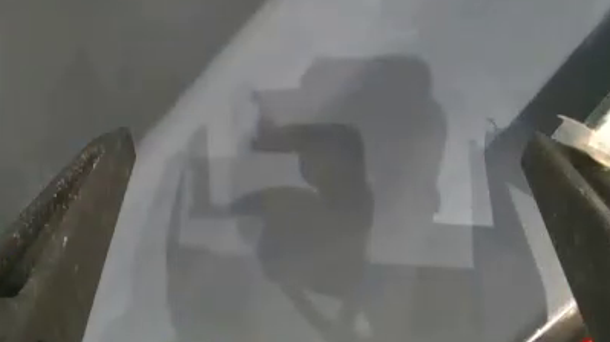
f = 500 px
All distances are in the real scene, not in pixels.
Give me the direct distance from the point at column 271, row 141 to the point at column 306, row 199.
1 inch
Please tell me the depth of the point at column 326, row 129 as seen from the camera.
7 inches
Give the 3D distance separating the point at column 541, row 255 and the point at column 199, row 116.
5 inches
